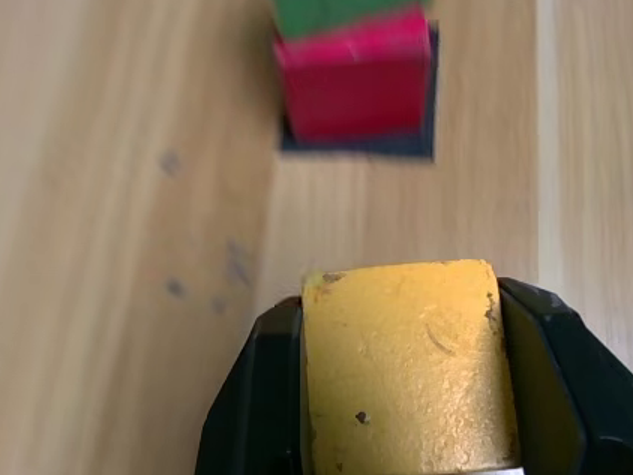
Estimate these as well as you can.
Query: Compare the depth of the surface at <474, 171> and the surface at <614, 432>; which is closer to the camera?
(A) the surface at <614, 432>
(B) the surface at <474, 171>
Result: A
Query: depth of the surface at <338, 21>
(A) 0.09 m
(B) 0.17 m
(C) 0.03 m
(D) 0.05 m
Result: B
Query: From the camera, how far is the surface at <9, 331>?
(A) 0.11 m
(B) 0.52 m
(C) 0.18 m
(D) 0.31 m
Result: C
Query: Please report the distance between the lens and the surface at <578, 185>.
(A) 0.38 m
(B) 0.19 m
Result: B
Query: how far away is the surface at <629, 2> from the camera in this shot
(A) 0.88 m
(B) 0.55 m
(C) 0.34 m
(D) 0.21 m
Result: D
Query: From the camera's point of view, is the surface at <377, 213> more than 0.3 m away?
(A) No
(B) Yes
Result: A
